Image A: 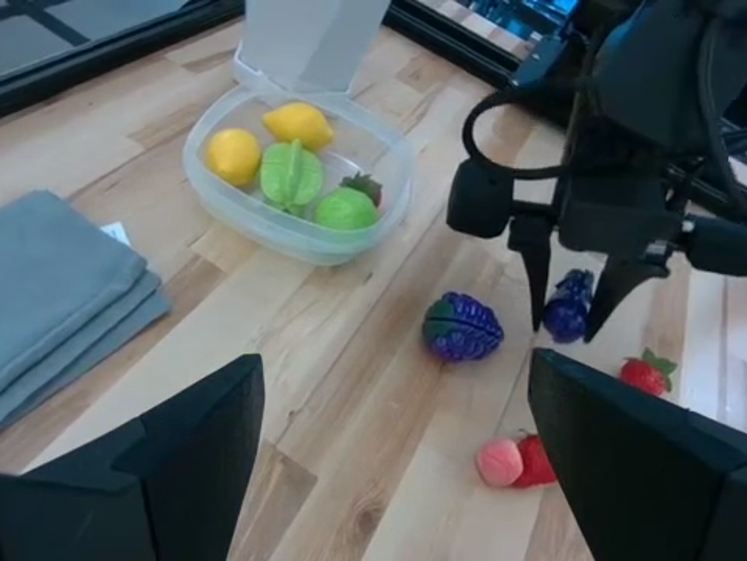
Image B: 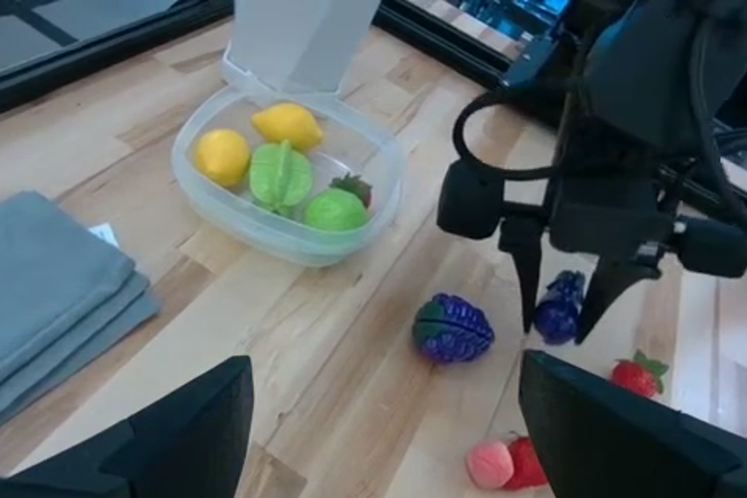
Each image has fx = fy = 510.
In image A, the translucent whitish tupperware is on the left.
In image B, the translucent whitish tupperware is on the left.
